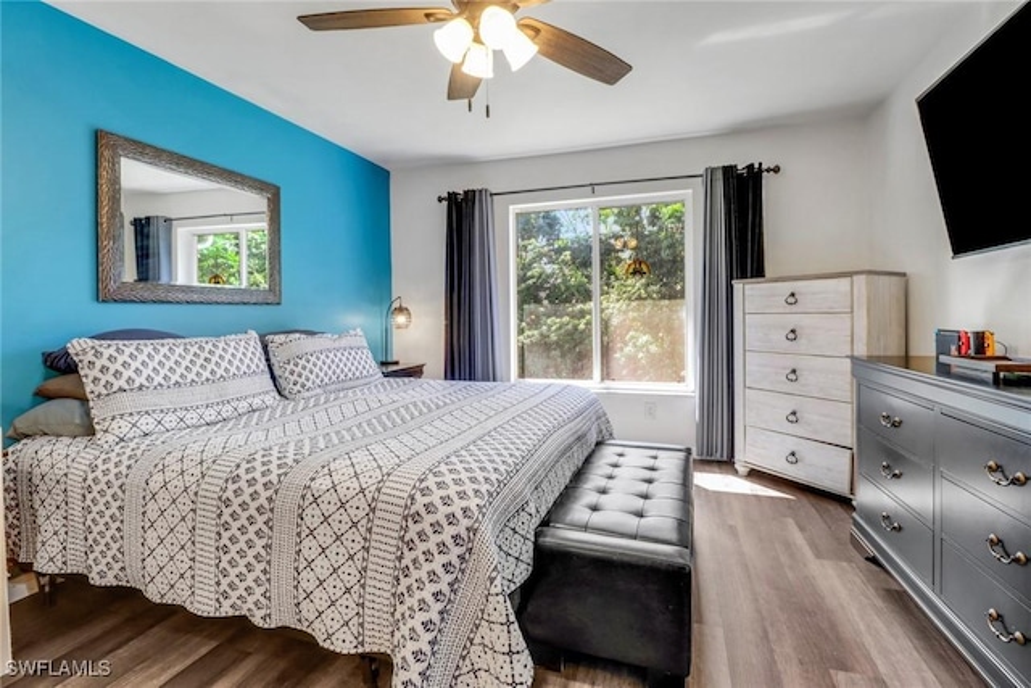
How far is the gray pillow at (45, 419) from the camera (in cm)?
188.9
